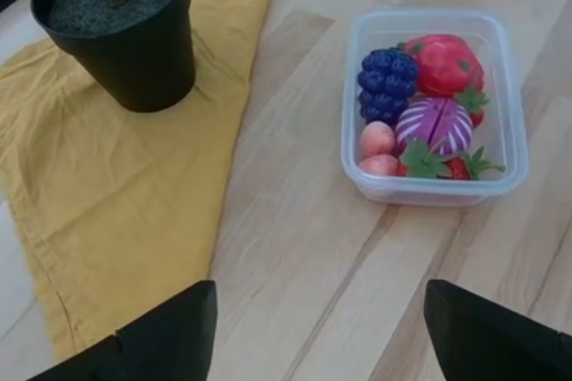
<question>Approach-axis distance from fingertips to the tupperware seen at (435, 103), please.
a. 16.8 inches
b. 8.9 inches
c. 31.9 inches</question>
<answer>b. 8.9 inches</answer>
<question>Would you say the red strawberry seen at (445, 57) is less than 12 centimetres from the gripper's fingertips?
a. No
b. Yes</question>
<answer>a. No</answer>
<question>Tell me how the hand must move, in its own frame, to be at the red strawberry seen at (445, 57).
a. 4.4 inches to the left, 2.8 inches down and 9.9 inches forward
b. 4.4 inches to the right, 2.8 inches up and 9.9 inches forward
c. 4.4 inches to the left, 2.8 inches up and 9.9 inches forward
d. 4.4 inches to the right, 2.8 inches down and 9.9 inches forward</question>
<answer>b. 4.4 inches to the right, 2.8 inches up and 9.9 inches forward</answer>
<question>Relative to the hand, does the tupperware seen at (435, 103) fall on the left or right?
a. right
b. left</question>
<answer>a. right</answer>
